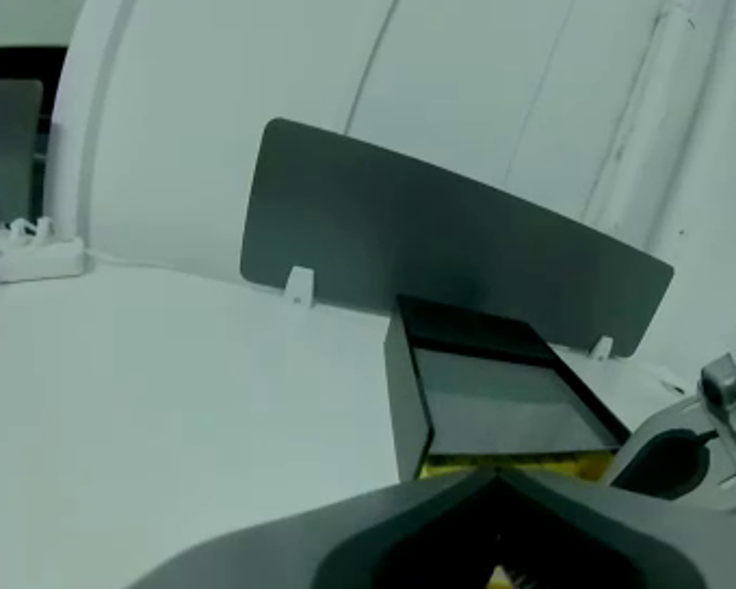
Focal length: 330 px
Are the camera and pixel (343, 169) separated by more than 30 in? Reply YES or NO.
NO
Depth of pixel (572, 354) from the viewer?
22.7 in
Quick one: depth of the grey divider panel at (451, 252)?
19.7 in
Say how much deeper pixel (695, 98) sits than pixel (260, 505).
9.8 in
Which has the larger distance to the camera, pixel (475, 332) or pixel (719, 297)?
Pixel (719, 297)
How far is pixel (611, 475) from where the picture was taken?
6.3 in
